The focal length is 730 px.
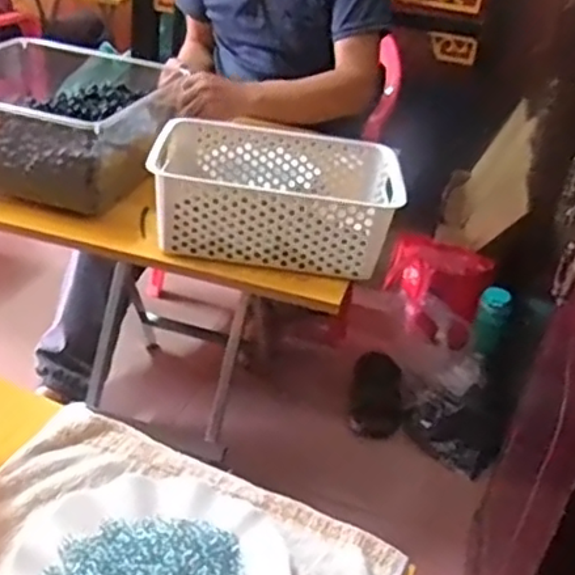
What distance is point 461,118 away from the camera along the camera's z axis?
6.220 feet

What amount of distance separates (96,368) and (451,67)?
110.7cm

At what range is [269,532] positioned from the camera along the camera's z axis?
0.525 m

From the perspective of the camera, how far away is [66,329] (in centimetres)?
129.7

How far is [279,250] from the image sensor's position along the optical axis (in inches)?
35.03

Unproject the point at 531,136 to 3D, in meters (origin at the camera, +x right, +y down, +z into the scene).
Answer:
(0.511, -0.316, 1.573)

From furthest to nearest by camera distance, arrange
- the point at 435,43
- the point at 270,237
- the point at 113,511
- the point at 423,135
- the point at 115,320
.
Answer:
the point at 423,135 > the point at 435,43 > the point at 115,320 > the point at 270,237 > the point at 113,511

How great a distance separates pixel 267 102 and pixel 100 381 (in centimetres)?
59.1

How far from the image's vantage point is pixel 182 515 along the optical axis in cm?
53.7

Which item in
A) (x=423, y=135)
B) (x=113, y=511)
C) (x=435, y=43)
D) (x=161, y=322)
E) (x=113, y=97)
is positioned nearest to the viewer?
(x=113, y=511)

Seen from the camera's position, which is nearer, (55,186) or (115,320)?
(55,186)

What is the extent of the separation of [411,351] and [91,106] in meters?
0.784

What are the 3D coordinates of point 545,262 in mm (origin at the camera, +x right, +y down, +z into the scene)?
(514, -49, 1489)

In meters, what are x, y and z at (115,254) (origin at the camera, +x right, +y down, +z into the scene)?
(-0.218, -0.041, 0.919)

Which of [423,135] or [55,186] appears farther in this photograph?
[423,135]

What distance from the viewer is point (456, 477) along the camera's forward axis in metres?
1.417

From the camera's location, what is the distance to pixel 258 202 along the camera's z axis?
84.9cm

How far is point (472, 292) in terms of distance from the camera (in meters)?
1.626

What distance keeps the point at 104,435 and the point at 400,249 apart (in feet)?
3.755

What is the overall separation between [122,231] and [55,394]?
1.445 feet

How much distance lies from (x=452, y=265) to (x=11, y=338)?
1125 millimetres

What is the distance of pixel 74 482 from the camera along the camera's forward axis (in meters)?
0.568

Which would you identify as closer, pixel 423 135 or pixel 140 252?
pixel 140 252
